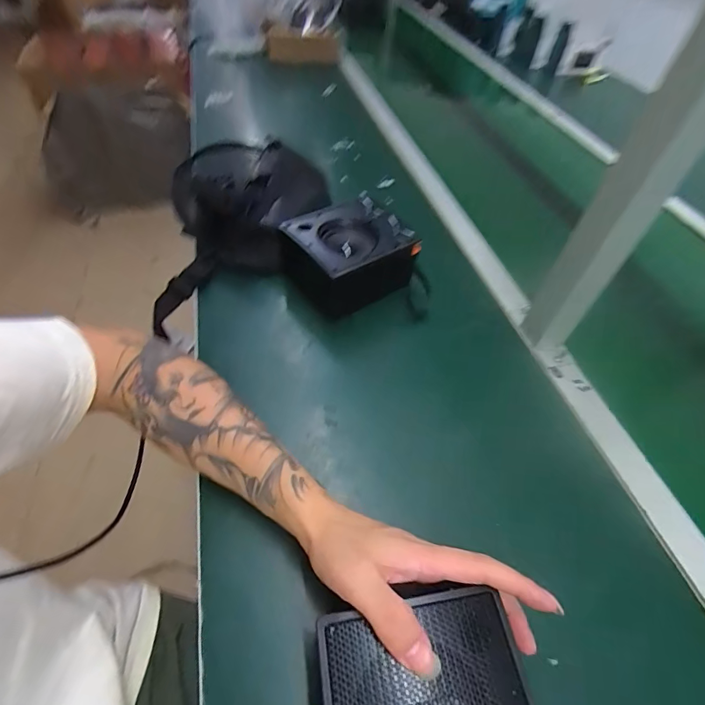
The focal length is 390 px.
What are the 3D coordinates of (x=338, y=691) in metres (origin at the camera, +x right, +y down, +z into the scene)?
(-0.008, 0.195, 0.226)

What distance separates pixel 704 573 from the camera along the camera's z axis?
34.3 centimetres

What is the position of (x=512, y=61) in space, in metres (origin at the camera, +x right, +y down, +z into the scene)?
(0.572, -1.043, 1.409)

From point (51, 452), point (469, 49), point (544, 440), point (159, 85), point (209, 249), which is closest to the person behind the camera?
point (544, 440)

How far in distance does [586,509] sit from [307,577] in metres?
0.288

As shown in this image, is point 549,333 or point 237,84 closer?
point 549,333

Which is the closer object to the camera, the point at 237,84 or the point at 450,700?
the point at 450,700

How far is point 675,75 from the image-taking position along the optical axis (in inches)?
11.70

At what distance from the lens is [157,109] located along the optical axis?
1517 millimetres

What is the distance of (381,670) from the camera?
230 millimetres

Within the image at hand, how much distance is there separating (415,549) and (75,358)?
30.2cm

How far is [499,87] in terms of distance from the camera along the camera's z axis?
45.75 inches

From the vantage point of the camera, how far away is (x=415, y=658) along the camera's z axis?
0.729 ft

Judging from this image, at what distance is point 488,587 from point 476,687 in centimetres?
5.2

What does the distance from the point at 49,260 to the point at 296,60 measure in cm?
155.0

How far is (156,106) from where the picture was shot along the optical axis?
1512 millimetres

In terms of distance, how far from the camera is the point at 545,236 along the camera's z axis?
5.630 ft

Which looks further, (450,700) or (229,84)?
(229,84)

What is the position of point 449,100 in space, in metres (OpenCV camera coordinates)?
(0.367, -0.957, 1.495)

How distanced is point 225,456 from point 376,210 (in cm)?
36.5

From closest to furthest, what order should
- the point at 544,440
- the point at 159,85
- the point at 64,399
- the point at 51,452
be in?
the point at 64,399, the point at 544,440, the point at 51,452, the point at 159,85

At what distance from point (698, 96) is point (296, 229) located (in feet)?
1.245

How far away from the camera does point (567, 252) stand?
424mm
